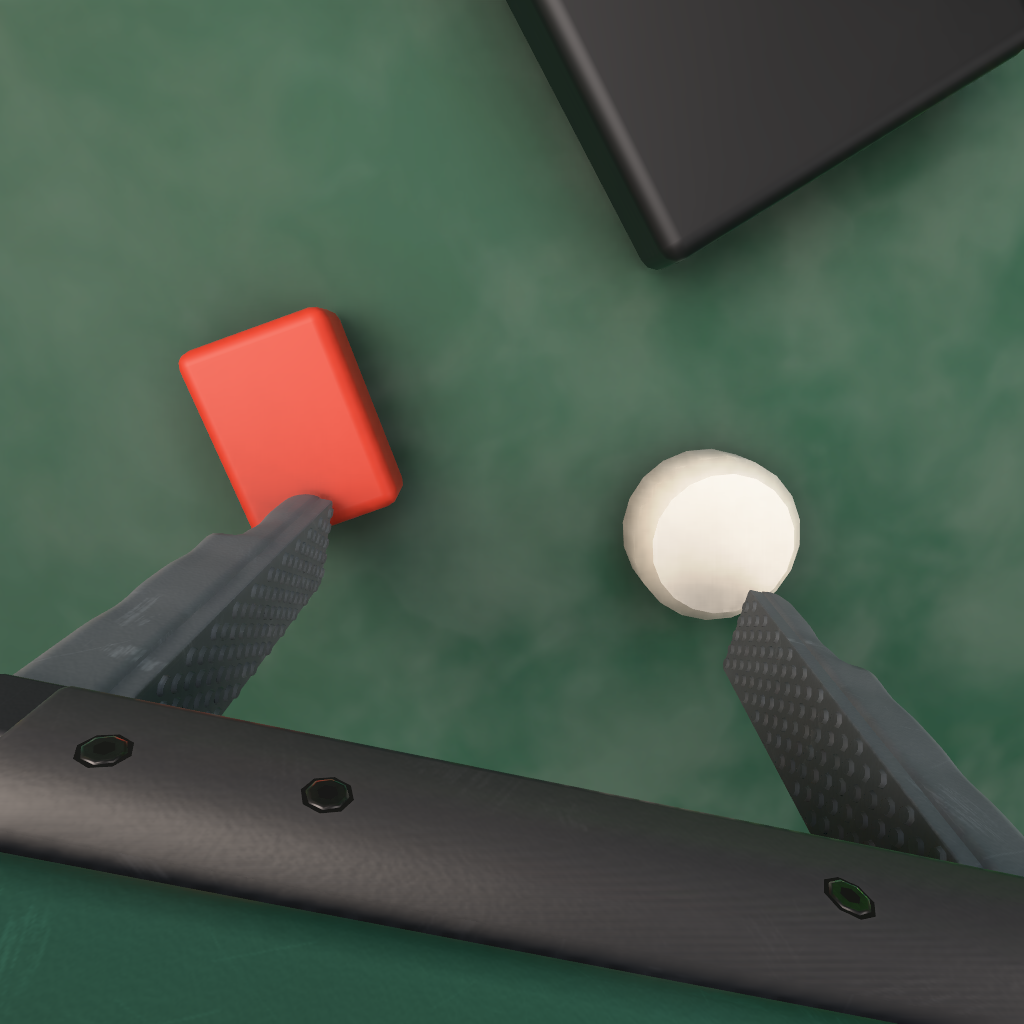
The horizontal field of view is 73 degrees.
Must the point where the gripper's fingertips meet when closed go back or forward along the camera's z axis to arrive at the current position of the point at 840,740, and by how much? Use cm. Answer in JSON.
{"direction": "back", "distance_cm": 5.9}

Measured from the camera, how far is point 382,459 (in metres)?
0.182

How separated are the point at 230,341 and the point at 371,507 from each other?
53 mm

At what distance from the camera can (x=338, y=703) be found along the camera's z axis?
0.218 m

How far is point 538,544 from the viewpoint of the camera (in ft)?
0.689

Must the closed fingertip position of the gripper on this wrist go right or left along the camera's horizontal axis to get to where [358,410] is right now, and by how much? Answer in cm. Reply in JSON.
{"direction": "left", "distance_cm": 4.5}

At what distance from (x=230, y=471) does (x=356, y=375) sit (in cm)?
4.1

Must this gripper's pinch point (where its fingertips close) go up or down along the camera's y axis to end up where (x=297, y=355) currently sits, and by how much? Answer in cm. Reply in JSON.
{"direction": "up", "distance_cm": 5.8}

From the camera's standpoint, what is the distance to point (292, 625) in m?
0.211

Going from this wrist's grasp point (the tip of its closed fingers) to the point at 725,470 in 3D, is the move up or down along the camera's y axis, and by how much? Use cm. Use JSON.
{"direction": "up", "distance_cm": 3.1}

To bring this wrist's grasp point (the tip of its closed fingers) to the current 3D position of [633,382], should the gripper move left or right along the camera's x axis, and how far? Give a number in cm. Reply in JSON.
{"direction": "right", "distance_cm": 2.9}

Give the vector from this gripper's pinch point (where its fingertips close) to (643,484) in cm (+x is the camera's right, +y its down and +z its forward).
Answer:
(3.3, -2.8, 1.9)

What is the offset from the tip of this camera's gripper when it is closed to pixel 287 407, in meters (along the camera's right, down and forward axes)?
(-0.062, -0.046, -0.009)

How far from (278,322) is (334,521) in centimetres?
5.2

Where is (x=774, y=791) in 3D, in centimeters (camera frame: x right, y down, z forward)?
(8.8, 9.4, 23.4)

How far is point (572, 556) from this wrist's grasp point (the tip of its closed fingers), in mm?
30

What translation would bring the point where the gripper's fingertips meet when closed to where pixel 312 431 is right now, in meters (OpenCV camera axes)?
(-0.056, -0.040, -0.008)

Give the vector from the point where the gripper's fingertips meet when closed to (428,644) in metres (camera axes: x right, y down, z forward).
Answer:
(-0.032, 0.021, 0.031)

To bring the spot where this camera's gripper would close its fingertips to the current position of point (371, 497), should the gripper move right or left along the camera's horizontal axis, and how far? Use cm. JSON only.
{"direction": "left", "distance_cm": 4.2}

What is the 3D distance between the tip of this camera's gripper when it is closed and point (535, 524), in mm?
29
